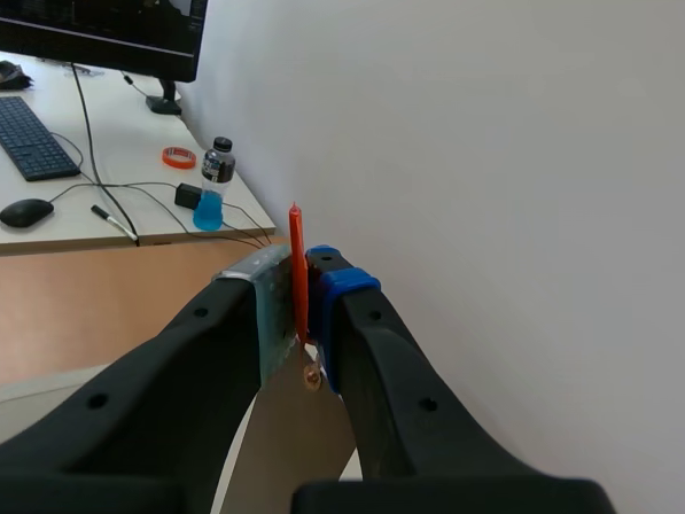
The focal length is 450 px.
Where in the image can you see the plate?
(298, 433)

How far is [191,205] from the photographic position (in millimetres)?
1088

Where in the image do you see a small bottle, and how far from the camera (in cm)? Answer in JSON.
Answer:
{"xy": [210, 186], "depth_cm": 101.0}

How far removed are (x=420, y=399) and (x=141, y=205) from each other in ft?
3.59

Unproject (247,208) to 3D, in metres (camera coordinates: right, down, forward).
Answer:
(-0.249, -0.128, 1.179)

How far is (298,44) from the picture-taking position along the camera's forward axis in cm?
102.7

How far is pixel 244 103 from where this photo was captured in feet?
4.15

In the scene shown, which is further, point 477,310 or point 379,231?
point 379,231

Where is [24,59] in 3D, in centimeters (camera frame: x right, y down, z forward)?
(-103.4, -64.4, 144.0)

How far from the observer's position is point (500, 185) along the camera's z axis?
665 millimetres

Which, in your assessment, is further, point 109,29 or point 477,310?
point 109,29

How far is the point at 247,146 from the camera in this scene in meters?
1.28

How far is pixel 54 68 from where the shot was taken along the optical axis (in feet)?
4.78

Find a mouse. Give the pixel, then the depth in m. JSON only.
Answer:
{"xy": [24, 212], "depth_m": 0.871}

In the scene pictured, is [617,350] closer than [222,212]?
Yes

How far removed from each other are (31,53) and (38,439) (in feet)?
4.49

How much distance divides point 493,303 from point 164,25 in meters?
1.12

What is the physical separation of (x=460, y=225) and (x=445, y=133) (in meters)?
0.15

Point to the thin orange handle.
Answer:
(298, 267)

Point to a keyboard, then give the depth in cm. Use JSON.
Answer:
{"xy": [23, 134], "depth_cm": 108.6}

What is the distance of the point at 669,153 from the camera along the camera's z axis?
494 mm

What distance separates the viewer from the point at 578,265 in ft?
1.92
